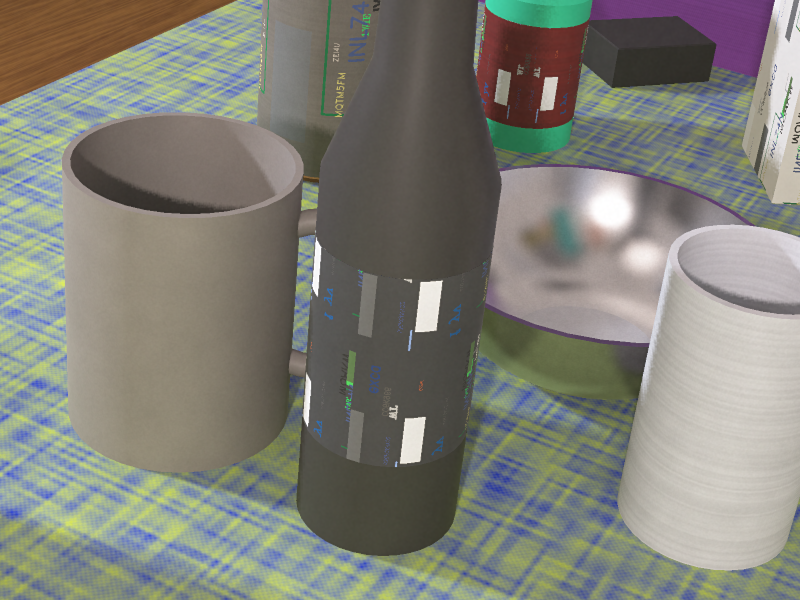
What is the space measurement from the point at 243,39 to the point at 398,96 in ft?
1.68

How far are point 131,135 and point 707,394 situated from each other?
0.24 m

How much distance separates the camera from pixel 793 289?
1.804 feet

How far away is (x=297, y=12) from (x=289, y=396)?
219 millimetres

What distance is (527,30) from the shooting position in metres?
0.81

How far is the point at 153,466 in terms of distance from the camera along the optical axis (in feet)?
1.86

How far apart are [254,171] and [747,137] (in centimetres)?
38.4

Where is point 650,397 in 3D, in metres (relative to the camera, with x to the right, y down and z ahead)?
(0.090, 0.035, 0.538)

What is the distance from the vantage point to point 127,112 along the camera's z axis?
84.1 cm

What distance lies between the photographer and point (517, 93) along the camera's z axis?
0.83 m

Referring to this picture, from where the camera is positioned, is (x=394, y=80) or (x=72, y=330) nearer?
(x=394, y=80)

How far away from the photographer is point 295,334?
658 millimetres

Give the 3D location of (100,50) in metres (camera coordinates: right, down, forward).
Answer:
(-0.656, -0.546, 3.276)

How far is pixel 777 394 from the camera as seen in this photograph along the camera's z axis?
50.8 cm

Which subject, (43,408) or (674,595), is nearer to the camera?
(674,595)

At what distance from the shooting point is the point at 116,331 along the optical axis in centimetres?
53.9

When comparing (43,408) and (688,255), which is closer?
(688,255)

